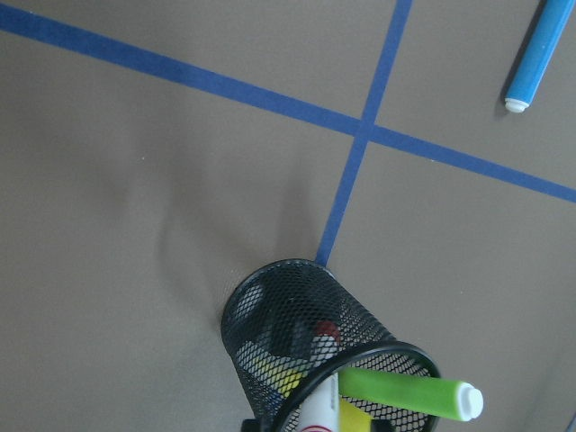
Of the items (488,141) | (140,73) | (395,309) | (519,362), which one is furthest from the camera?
(519,362)

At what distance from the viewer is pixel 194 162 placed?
0.216 m

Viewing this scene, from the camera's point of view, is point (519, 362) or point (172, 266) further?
point (519, 362)

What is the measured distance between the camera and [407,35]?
0.237 metres

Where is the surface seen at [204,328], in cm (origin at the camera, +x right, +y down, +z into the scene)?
(-5.0, 6.7, 25.2)

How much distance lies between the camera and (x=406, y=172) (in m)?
0.270

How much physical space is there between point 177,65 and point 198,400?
0.663 feet

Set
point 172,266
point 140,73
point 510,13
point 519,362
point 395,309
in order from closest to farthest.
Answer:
point 140,73, point 172,266, point 510,13, point 395,309, point 519,362

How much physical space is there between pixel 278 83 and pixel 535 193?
0.754 ft

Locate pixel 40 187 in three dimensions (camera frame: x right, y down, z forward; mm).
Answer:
(-114, -14, 193)

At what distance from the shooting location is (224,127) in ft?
0.708

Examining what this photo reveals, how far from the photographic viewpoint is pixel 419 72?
249 mm

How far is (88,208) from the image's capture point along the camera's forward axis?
204mm

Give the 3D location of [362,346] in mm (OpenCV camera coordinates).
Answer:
(32, 56, 183)

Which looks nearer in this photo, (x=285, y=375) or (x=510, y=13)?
(x=285, y=375)

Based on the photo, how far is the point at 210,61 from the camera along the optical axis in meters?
0.203

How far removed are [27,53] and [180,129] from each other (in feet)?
0.229

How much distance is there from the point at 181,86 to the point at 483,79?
0.628 ft

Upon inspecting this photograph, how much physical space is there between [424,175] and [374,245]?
5.7 centimetres

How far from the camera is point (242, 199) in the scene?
9.17 inches

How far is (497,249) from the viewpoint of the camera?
329 millimetres

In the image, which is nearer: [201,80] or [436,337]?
[201,80]

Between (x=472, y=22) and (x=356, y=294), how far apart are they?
18.6 centimetres
